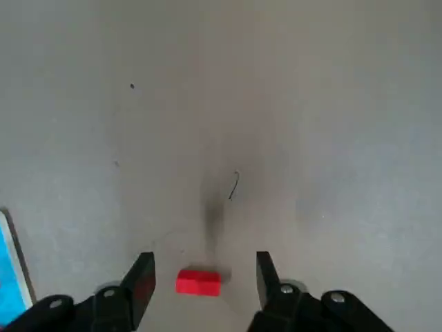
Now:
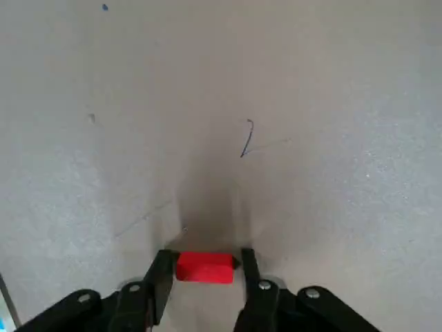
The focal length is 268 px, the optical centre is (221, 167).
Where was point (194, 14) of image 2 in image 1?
[198, 94]
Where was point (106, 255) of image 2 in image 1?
[117, 271]
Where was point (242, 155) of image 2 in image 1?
[229, 198]
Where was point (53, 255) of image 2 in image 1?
[74, 269]
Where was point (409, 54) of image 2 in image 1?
[353, 132]
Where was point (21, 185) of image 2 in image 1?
[53, 212]
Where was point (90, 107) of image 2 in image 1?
[114, 155]
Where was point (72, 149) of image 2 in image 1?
[97, 186]
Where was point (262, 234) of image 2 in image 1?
[243, 258]
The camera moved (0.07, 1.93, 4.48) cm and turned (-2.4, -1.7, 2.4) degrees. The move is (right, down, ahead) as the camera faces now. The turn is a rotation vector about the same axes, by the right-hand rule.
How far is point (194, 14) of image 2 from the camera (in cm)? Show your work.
Match in image 1: (198, 94)
Lens distortion: small
Without the rotation = (198, 94) rotated by (2.4, 1.7, -2.4) degrees = (202, 83)
Shift in y = 83 − 14 = 69 px
Pixels from centre = 83 − 167 = -84 px
Depth = (focal length × move down − pixels from centre × move ahead) / shift = (268 × 1.93 − (-84) × 4.48) / 69 = (517.24 − (-376.32)) / 69 = 893.56 / 69 = 13.0 cm
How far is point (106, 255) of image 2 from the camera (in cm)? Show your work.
Match in image 1: (117, 271)
Lens distortion: small
Without the rotation = (117, 271) rotated by (2.4, 1.7, -2.4) degrees = (132, 261)
Shift in x = 132 − 106 = 26 px
Pixels from centre = 132 − 221 = -89 px
Depth = (focal length × move right − pixels from centre × move ahead) / shift = (268 × 0.07 − (-89) × 4.48) / 26 = (18.76 − (-398.72)) / 26 = 417.48 / 26 = 16.1 cm
